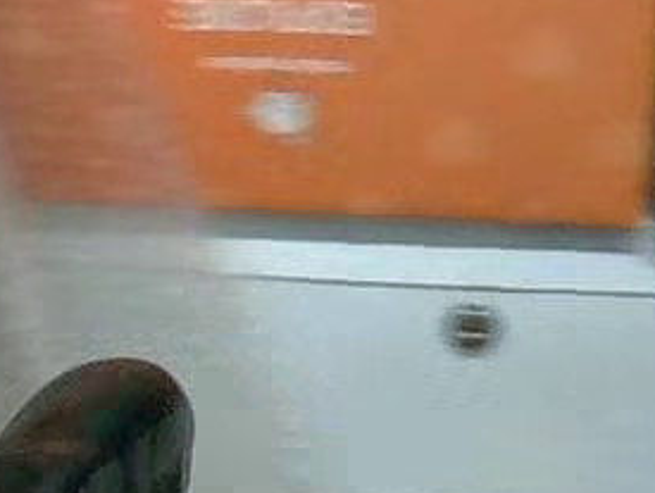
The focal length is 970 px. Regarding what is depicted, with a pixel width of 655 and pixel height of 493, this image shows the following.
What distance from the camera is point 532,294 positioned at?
0.37 metres

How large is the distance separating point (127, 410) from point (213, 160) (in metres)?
0.28

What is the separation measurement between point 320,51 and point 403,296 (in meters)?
0.10

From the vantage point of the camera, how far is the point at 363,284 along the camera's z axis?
382 mm

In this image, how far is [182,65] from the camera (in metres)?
0.35

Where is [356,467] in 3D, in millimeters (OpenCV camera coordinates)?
(12, 99, 424)

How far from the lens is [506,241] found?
363mm

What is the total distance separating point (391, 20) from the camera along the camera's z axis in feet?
1.07

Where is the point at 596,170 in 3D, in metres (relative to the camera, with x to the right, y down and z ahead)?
(0.094, -0.027, 0.339)

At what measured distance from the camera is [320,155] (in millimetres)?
355

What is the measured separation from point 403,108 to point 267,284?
92mm

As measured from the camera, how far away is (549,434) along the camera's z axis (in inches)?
15.71

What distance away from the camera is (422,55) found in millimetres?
331

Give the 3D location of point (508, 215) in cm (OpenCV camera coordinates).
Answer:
(6.6, -1.1, 35.4)

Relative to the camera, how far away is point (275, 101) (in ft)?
1.14

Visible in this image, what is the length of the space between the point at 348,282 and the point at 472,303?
0.05m

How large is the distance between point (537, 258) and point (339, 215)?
0.250 feet
